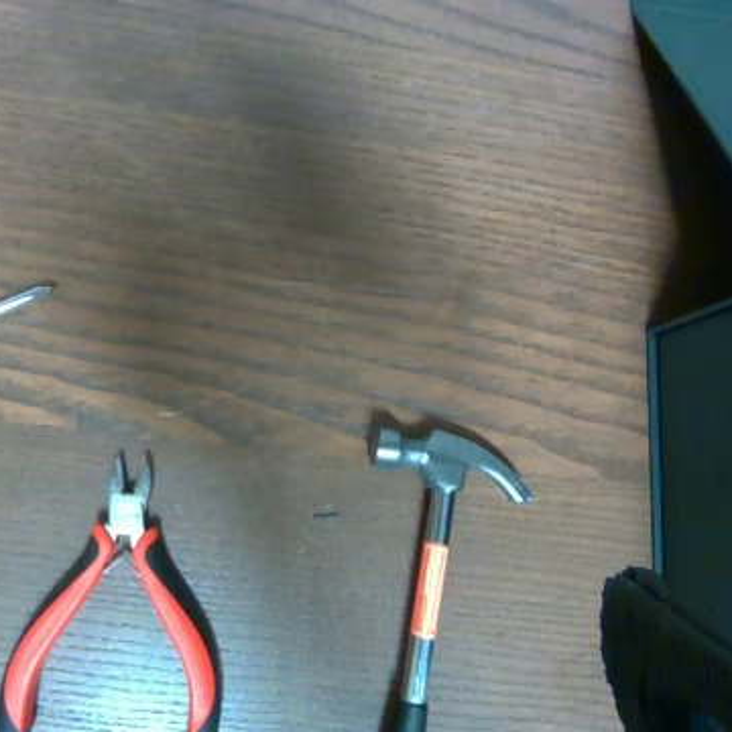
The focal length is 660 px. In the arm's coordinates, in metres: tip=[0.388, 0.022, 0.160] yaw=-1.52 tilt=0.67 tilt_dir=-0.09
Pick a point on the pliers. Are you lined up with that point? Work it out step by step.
Pliers: at (125, 531)
Spot straight below the gripper: (235, 540)
Error right in the picture ≈ -0.042 m
Error up in the picture ≈ 0.004 m
Picture right, in the arm's axes = (cos(yaw), sin(yaw)) = (cos(-1.52), sin(-1.52)) = (0.051, -0.999)
Picture up, in the arm's axes = (-sin(yaw), cos(yaw)) = (0.999, 0.051)
Move = error right × picture right + error up × picture up = -0.042 × (0.051, -0.999) + 0.004 × (0.999, 0.051) = (0.002, 0.042) m
New position = tip + move = (0.388, 0.022) + (0.002, 0.042) = (0.390, 0.064) m
Length of the move = √(0.002² + 0.042²) = 0.042 m
Lined up (within 0.02 m)? 0.042 ≥ 0.02, so no
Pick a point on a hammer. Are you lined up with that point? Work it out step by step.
Hammer: at (446, 454)
Spot straight below the gripper: (235, 540)
Error right in the picture ≈ 0.083 m
Error up in the picture ≈ 0.035 m
Picture right, in the arm's axes = (cos(yaw), sin(yaw)) = (cos(-1.52), sin(-1.52)) = (0.051, -0.999)
Picture up, in the arm's axes = (-sin(yaw), cos(yaw)) = (0.999, 0.051)
Move = error right × picture right + error up × picture up = 0.083 × (0.051, -0.999) + 0.035 × (0.999, 0.051) = (0.039, -0.081) m
New position = tip + move = (0.388, 0.022) + (0.039, -0.081) = (0.427, -0.059) m
Length of the move = √(0.039² + (-0.081)²) = 0.090 m
Lined up (within 0.02 m)? 0.090 ≥ 0.02, so no
